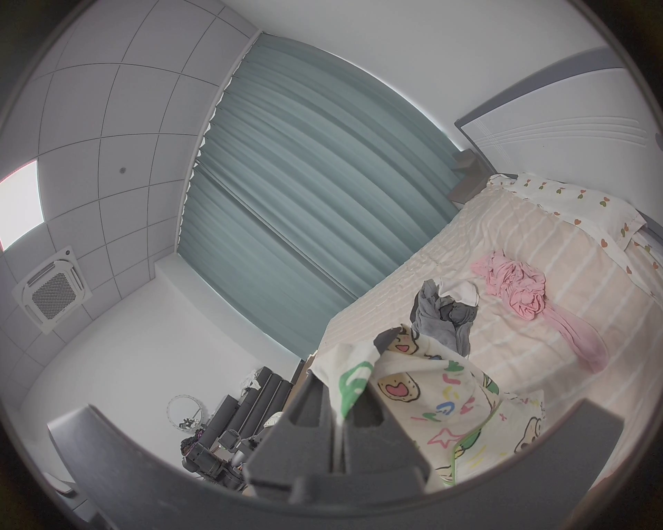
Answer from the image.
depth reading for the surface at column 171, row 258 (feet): 7.9
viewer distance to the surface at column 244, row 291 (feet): 7.8
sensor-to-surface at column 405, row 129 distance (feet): 3.8
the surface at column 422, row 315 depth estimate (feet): 2.0
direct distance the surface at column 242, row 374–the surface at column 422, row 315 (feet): 9.0
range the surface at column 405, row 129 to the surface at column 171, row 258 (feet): 12.0
